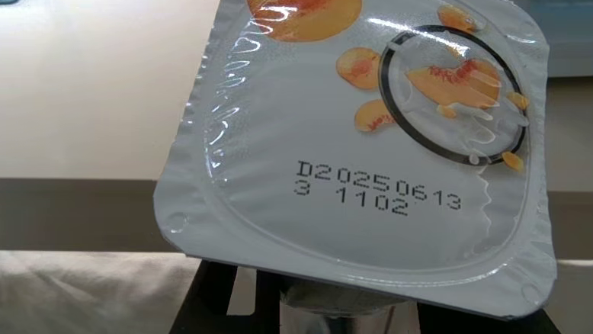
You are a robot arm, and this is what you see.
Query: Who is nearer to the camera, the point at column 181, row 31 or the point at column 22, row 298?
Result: the point at column 181, row 31
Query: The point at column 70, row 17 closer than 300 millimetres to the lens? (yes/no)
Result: no
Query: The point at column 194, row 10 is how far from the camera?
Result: 585 millimetres
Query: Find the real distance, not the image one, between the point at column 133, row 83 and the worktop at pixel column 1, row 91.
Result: 119 millimetres
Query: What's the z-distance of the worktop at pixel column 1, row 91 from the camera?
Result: 461 millimetres
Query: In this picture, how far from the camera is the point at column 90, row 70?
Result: 487 millimetres
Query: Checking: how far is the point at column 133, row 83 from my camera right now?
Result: 471 millimetres
